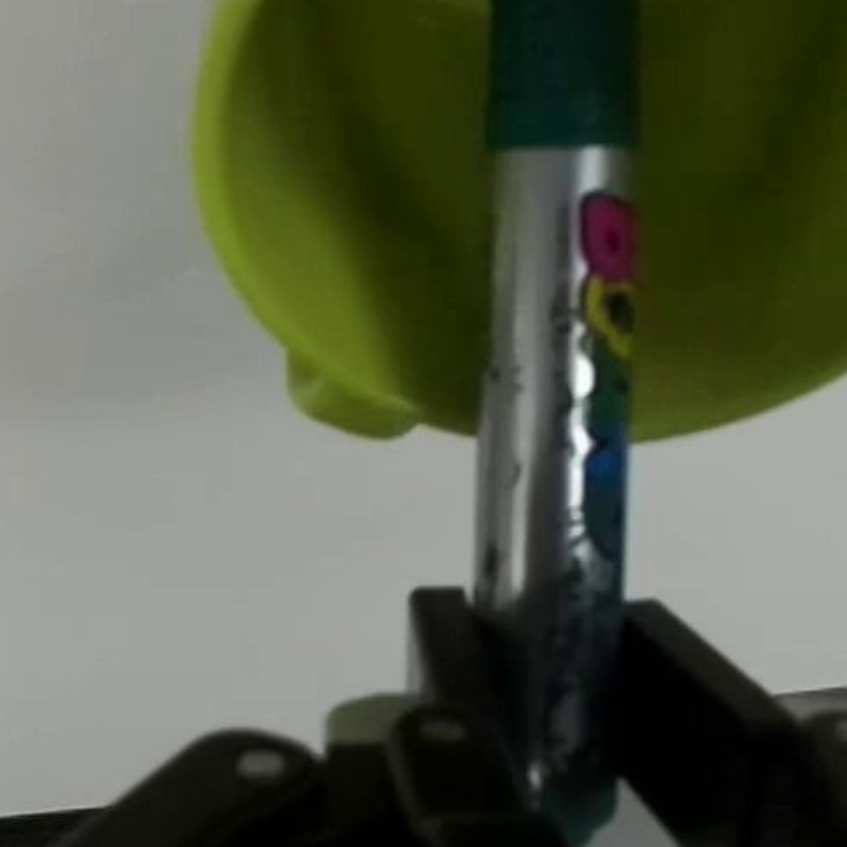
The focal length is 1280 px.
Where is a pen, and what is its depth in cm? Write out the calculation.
Position in the image: (551, 363)
Edge pixels: (486, 365), (625, 370)
Size in pixels = √((625 − 486)² + (370 − 365)²) = 139 px
Real size ≈ 1.6 cm
Depth = focal length × real size ÷ size in pixels = 1280 × 1.6 ÷ 139 = 14.7 cm
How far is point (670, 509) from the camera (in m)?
0.332
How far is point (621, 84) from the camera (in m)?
0.147
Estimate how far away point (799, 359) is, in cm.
16.7
